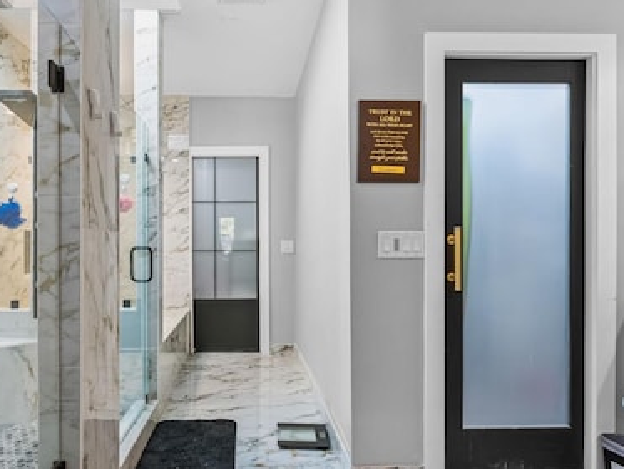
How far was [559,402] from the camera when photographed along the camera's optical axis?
2.60 m

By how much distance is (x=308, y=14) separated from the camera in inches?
132

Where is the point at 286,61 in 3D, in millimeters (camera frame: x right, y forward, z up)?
(-226, 4199, 1420)

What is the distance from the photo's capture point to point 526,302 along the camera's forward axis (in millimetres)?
2579

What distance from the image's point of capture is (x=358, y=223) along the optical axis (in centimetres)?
238

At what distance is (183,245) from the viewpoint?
502cm

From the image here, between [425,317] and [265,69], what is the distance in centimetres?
283

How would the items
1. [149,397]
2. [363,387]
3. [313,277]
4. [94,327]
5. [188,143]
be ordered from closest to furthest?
1. [94,327]
2. [363,387]
3. [149,397]
4. [313,277]
5. [188,143]

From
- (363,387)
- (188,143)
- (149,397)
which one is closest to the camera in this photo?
(363,387)

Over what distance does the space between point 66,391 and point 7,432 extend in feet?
3.30

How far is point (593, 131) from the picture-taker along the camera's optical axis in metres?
2.57

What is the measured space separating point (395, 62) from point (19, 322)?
226 cm

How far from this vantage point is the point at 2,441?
7.42 ft

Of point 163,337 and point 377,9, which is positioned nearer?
point 377,9

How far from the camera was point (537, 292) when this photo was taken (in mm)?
2592

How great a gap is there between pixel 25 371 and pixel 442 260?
6.44 ft

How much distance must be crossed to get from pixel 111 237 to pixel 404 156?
1359 millimetres

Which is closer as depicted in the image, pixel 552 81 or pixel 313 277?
pixel 552 81

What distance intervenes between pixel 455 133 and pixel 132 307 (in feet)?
6.67

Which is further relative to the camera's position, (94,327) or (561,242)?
(561,242)

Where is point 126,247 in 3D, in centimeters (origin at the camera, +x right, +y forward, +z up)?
(-111, 290, -8)

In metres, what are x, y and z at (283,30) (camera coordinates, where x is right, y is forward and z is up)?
(-0.22, 3.60, 1.43)

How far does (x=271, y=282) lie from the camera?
16.9 ft
